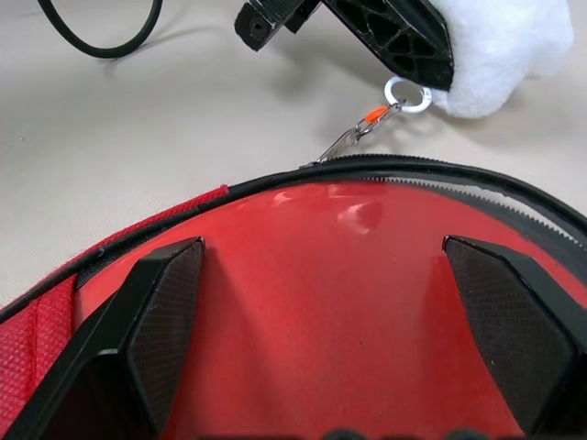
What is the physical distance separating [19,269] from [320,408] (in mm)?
113

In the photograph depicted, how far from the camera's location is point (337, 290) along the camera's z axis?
0.337 feet

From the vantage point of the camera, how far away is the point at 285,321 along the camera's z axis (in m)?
0.097

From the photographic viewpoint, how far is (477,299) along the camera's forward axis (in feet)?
0.283

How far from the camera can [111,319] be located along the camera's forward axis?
64 millimetres

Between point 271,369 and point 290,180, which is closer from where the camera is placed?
point 271,369

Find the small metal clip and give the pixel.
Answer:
[382, 115]

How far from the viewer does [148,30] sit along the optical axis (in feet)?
0.666

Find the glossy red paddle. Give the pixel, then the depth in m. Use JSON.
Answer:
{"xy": [366, 276], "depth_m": 0.106}

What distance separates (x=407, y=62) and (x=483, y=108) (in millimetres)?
40

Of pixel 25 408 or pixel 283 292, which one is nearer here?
pixel 25 408

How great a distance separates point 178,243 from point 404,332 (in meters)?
0.066

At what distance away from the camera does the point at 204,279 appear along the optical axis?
0.104 metres

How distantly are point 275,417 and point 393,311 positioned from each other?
4.2cm

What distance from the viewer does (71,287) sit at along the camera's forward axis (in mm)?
109

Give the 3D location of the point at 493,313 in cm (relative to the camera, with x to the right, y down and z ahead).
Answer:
(4.6, 2.1, 8.0)

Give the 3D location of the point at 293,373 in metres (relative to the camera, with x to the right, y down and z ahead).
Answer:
(0.001, 0.039, 0.091)

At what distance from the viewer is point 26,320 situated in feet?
0.325
